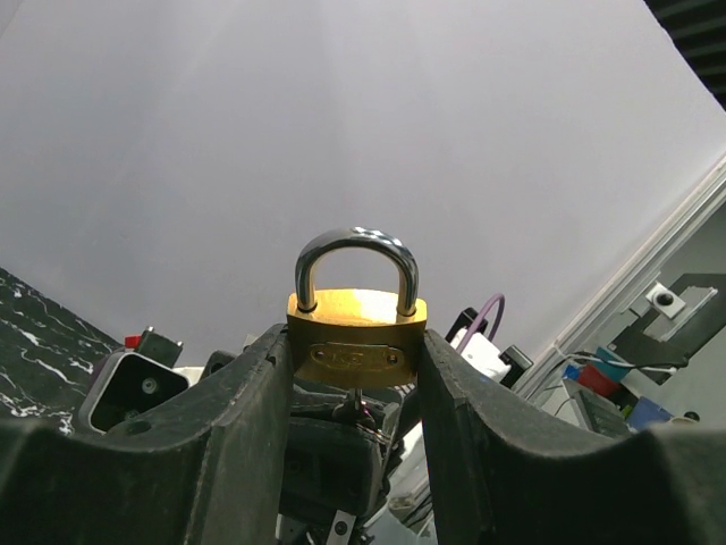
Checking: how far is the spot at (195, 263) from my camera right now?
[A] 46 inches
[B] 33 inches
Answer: [B]
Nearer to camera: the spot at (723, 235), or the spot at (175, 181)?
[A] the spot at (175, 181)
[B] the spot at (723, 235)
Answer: [A]
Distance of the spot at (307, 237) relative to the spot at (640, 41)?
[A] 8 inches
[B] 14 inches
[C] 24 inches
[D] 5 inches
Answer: [C]
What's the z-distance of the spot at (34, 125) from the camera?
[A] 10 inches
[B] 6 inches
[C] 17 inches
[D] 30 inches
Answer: [D]
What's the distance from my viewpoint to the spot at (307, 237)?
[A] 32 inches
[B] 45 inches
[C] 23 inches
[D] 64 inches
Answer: [A]
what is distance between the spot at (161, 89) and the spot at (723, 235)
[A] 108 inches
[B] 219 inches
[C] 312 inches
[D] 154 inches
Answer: [D]
